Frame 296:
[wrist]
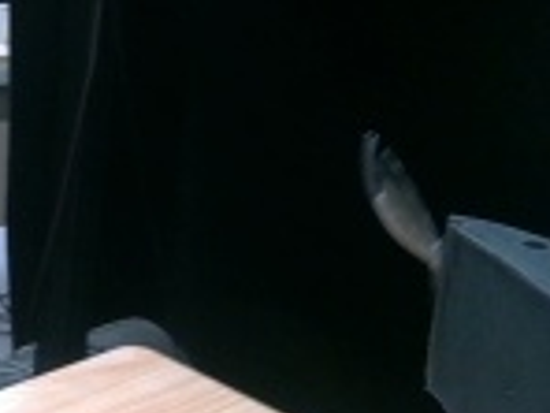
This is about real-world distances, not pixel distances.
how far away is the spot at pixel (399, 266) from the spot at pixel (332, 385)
0.27 metres

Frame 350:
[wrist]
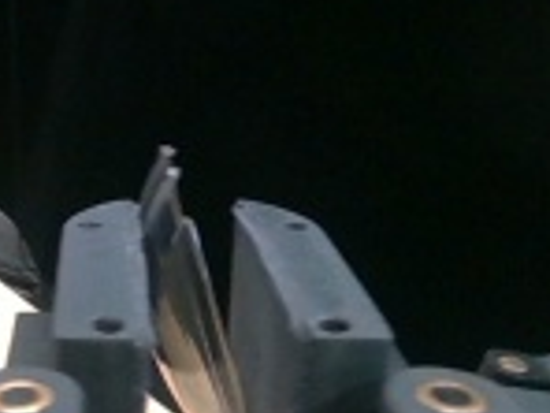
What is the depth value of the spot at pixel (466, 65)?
1.09 metres

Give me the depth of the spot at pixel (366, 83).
1.17 metres

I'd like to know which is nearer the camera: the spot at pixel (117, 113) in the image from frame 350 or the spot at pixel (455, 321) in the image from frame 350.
the spot at pixel (455, 321) in the image from frame 350

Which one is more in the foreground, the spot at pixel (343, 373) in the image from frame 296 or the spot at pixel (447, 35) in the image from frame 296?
the spot at pixel (447, 35) in the image from frame 296

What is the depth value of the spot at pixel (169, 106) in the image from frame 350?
1.35 metres

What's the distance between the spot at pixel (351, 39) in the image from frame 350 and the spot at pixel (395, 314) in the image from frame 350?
0.39 metres

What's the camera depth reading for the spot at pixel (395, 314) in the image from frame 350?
1.18 metres

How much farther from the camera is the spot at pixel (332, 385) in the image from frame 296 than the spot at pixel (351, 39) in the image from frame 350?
0.34 metres

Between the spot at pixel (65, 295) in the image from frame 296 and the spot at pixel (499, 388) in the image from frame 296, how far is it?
1.58 metres

